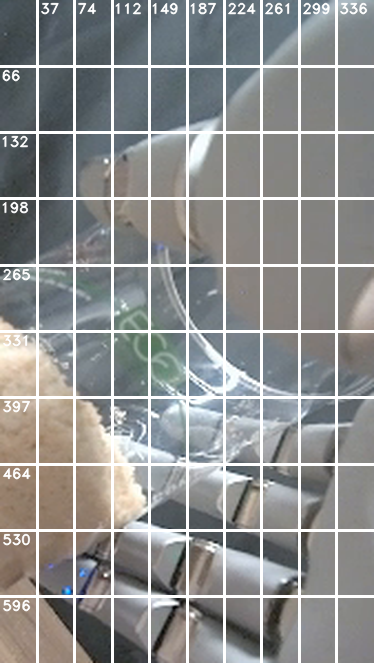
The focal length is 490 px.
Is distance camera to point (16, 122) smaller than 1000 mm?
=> Yes.
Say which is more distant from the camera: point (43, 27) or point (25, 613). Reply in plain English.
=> Point (43, 27) is farther.
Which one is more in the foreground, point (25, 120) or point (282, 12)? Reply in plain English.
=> Should be point (25, 120).
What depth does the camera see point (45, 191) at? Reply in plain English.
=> Roughly 750 mm.
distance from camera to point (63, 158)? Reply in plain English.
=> I'd estimate 783 mm.
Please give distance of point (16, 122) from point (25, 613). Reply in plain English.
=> Estimated: 694 mm.
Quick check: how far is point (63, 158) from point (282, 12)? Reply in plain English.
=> Just about 424 mm.
